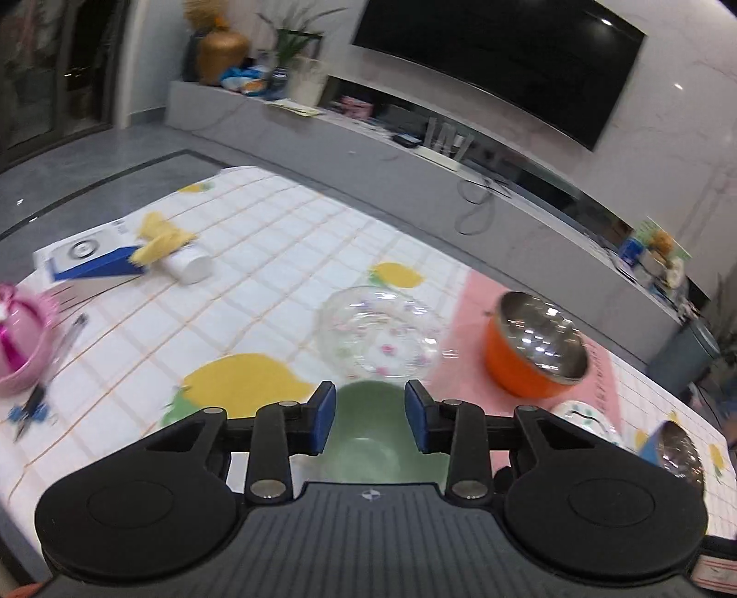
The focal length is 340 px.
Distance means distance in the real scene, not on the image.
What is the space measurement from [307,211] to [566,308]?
1.34 metres

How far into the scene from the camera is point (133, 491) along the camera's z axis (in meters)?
0.05

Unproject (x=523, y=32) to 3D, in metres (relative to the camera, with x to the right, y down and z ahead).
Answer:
(0.620, -1.106, 0.942)

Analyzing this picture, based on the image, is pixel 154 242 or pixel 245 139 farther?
pixel 245 139

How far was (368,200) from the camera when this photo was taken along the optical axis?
145.1 cm

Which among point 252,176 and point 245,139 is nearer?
point 252,176

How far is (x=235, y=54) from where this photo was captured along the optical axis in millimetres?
1346

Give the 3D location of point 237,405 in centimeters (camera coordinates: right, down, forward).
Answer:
(-9.8, 7.3, 23.5)

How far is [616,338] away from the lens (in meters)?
1.34

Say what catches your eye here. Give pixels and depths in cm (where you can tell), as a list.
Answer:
- TV console (414, 152): 129.9 cm
- pen (50, 368)
- pink round toy (18, 340)
- green bowl (378, 436): 23.8 cm
- white tube (186, 267): 28.7 cm

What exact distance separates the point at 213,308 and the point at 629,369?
0.63 metres

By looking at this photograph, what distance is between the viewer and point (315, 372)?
0.920 ft

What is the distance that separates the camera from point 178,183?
117.9 cm

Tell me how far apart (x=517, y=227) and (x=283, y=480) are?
1420mm

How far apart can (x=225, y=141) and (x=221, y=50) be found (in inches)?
20.65

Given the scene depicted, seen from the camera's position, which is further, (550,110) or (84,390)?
(550,110)

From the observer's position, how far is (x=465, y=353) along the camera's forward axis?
35.7 centimetres

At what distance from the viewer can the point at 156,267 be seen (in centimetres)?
30.1
